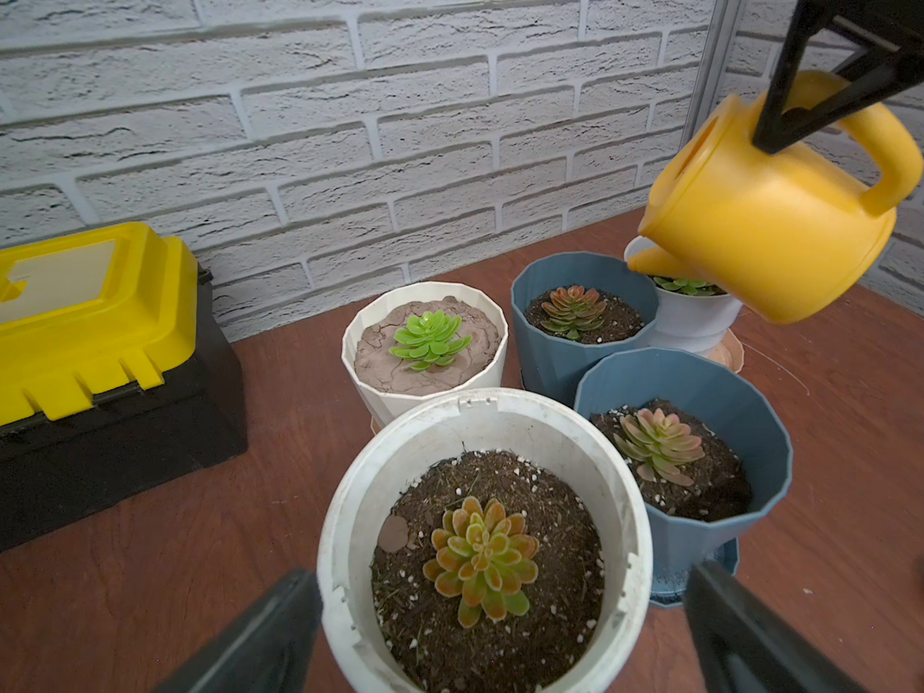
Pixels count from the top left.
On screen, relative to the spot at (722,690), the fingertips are higher.
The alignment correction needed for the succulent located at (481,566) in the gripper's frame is 13 mm to the left and 99 mm down.
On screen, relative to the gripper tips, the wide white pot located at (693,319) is higher.
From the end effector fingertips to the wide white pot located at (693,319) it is 345 mm.
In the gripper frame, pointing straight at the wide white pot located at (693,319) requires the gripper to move down.
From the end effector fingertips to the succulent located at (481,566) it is 126 mm.
